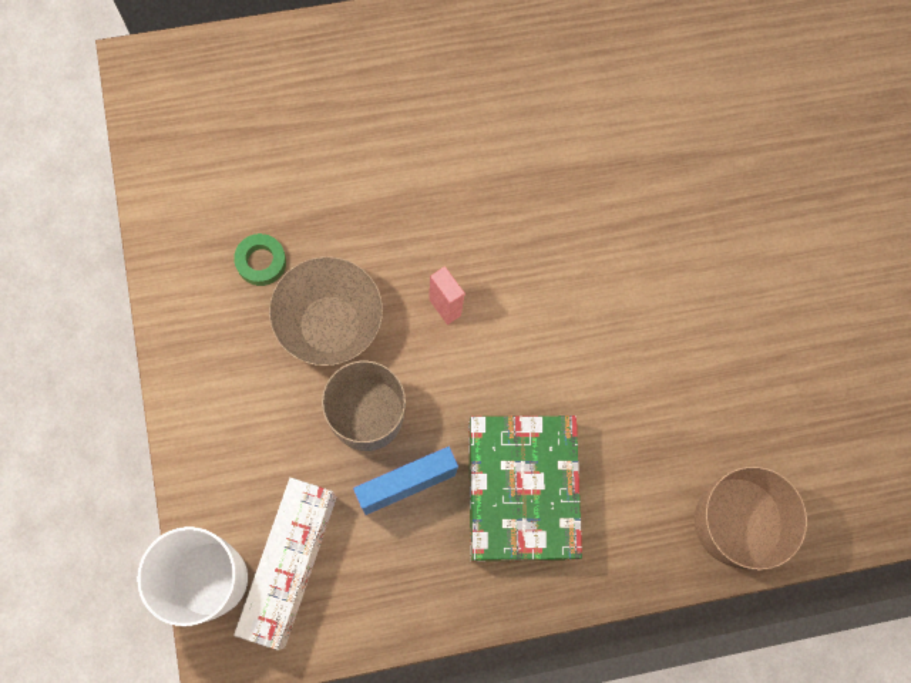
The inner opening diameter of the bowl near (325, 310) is 4.9 in.
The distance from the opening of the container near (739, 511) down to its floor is 2.5 in.
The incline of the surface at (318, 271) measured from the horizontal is 68°.
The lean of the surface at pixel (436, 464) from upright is 89°.
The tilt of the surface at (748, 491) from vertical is 89°.
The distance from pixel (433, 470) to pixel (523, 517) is 4.5 in.
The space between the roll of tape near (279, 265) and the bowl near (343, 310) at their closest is 1.4 in.
